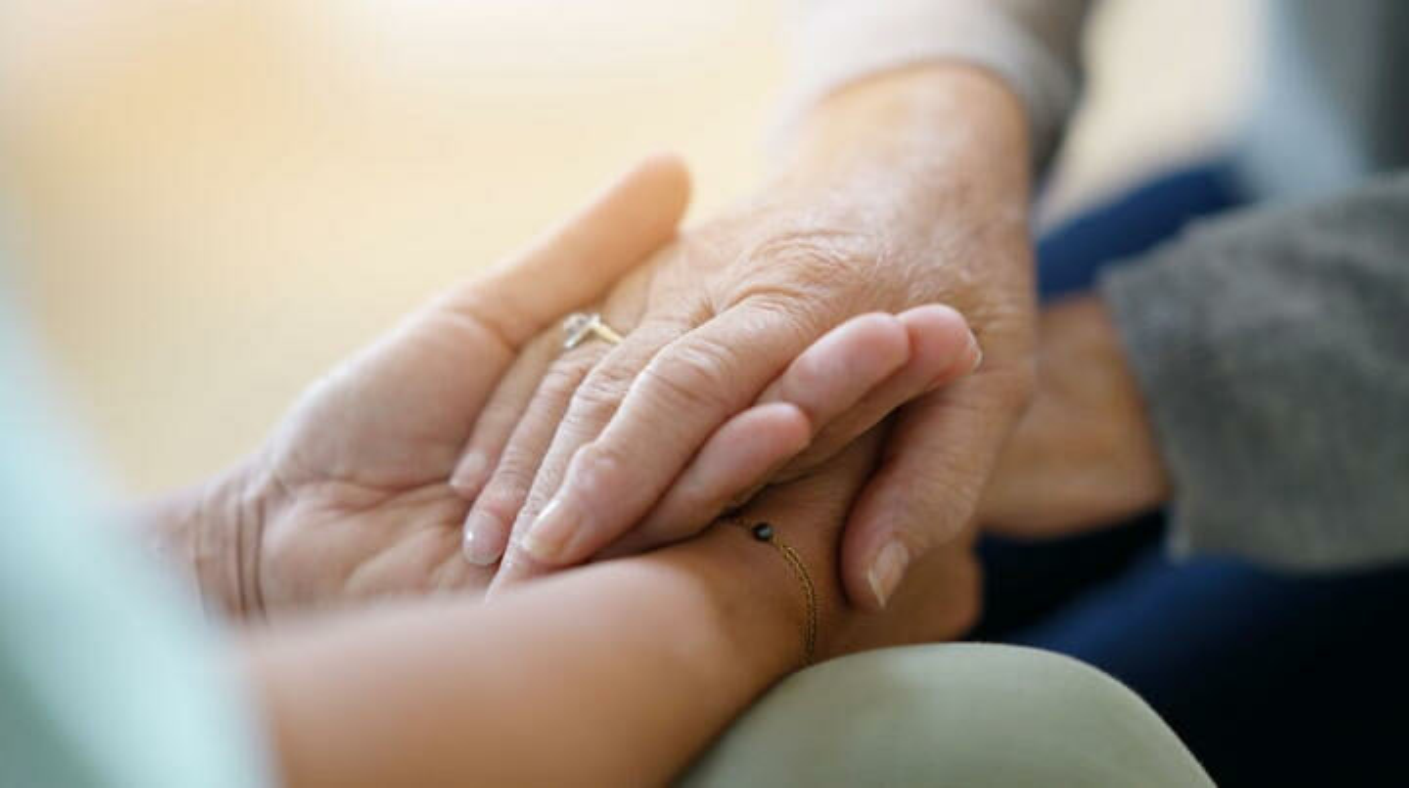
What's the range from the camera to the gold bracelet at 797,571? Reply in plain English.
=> Relative to the camera, the gold bracelet at 797,571 sits at a depth of 46.2 cm.
